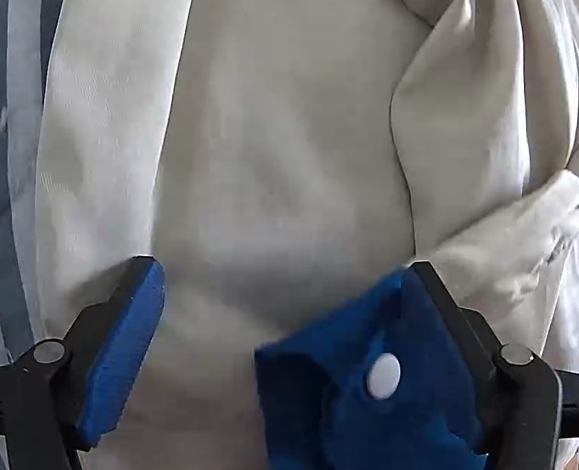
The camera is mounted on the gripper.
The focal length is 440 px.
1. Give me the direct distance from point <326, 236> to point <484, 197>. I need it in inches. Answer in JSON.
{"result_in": 2.5}
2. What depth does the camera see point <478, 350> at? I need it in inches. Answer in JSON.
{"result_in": 3.1}
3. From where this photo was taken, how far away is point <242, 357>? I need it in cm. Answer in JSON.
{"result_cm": 13.6}
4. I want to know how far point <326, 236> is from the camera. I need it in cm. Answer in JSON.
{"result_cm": 15.3}
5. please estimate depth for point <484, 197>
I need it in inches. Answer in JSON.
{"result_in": 6.2}
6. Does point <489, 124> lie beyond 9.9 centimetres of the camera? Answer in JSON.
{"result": true}
